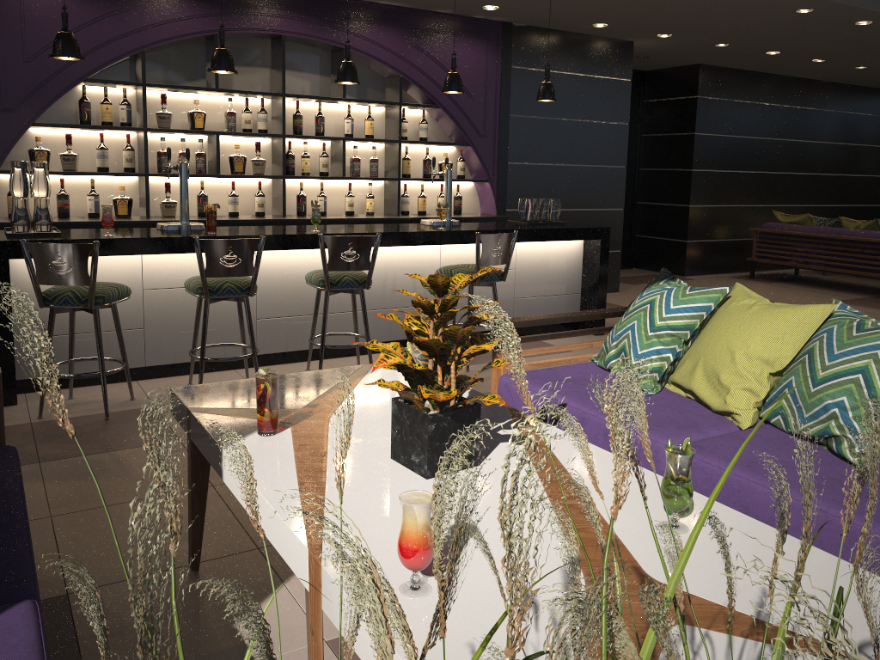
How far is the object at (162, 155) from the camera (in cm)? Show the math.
Opposite edges: (162, 136), (163, 173)
Actual span ≈ 29.1 cm
Span in pixels = √((163 − 162)² + (173 − 136)²) = 37 px
Focal length ≈ 760 px
Distance = focal length × actual span / span in pixels = 760 × 29.1 / 37 = 597.7 cm
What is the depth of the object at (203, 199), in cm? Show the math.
Opposite edges: (202, 180), (202, 217)
Actual span ≈ 30.3 cm
Span in pixels = 217 − 180 = 37 px
Distance = focal length × actual span / span in pixels = 760 × 30.3 / 37 = 622.4 cm
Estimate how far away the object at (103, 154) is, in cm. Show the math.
Opposite edges: (101, 132), (102, 172)
Actual span ≈ 30.7 cm
Span in pixels = √((102 − 101)² + (172 − 132)²) = 40 px
Distance = focal length × actual span / span in pixels = 760 × 30.7 / 40 = 583.3 cm
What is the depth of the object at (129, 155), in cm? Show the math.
Opposite edges: (128, 133), (129, 172)
Actual span ≈ 30.2 cm
Span in pixels = √((129 − 128)² + (172 − 133)²) = 39 px
Distance = focal length × actual span / span in pixels = 760 × 30.2 / 39 = 588.5 cm
